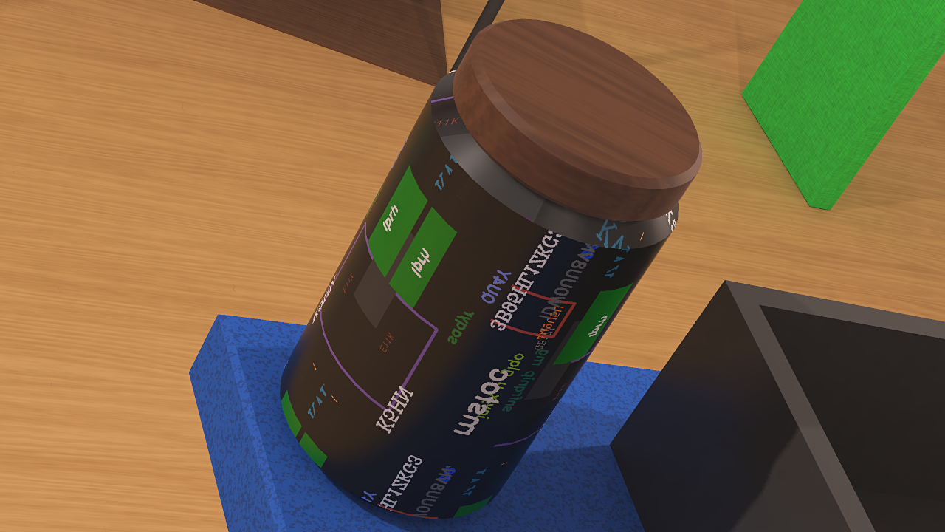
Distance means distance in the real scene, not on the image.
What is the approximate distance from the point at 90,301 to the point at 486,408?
145.6cm

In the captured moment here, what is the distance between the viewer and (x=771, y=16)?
321.5 centimetres

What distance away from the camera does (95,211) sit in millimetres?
2022

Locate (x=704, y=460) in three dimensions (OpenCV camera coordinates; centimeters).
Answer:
(7.0, 5.8, 56.3)

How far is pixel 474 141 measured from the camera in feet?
1.570

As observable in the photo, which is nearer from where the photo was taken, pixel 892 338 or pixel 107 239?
pixel 892 338

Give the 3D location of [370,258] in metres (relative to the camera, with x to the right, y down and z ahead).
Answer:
(-0.028, -0.002, 0.508)

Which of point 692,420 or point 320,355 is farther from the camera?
point 692,420

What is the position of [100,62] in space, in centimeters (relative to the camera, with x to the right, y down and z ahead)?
(-44.4, -24.2, 223.3)

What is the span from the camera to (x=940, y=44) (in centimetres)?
259.3

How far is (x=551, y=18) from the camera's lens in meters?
2.842

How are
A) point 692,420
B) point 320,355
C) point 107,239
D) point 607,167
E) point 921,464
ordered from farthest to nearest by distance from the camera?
1. point 107,239
2. point 921,464
3. point 692,420
4. point 320,355
5. point 607,167

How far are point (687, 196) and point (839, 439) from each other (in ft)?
6.588

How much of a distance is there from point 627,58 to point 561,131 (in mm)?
56

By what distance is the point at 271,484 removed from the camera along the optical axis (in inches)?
20.79

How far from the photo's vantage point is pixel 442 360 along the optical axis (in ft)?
1.639

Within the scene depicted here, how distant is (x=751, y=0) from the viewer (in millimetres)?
3230

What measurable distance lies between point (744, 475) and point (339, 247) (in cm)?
164.2

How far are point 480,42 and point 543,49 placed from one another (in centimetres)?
2.0

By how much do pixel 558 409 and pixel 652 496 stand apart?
1.83 inches

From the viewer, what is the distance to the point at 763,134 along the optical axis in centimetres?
286.7

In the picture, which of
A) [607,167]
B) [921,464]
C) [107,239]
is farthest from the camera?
[107,239]

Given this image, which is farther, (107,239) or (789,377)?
(107,239)
